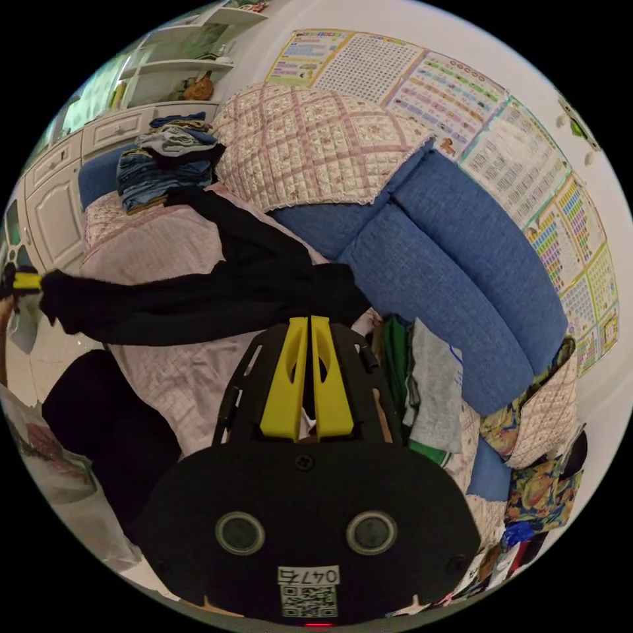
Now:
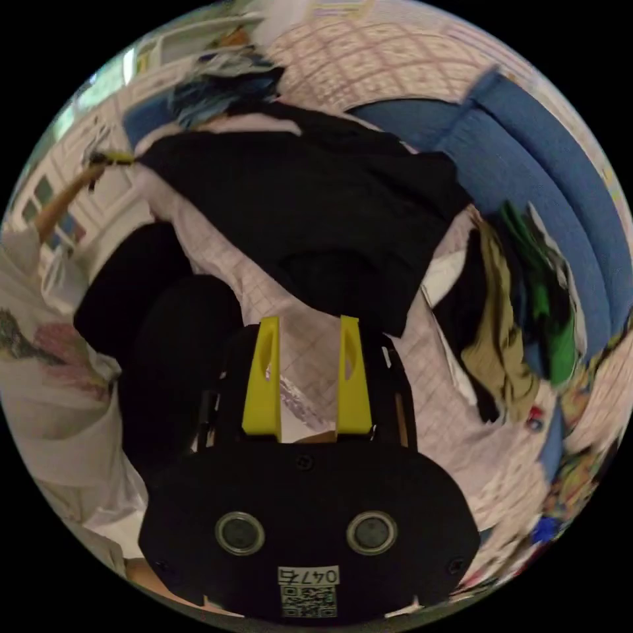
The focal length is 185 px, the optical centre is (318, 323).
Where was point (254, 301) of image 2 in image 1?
[187, 437]
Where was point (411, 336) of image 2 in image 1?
hidden
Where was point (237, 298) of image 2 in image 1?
[175, 433]
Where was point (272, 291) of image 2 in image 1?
[197, 432]
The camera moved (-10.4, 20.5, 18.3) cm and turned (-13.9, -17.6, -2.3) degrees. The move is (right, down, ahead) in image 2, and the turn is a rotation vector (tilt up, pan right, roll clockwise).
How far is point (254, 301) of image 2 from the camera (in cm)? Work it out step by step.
In image 1: (187, 437)
Lens distortion: too large to triangulate
Depth by eye ≈ 28.8 cm
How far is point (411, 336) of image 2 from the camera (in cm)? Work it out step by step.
In image 1: hidden, so can't triangulate
Depth by eye ≈ 30.2 cm
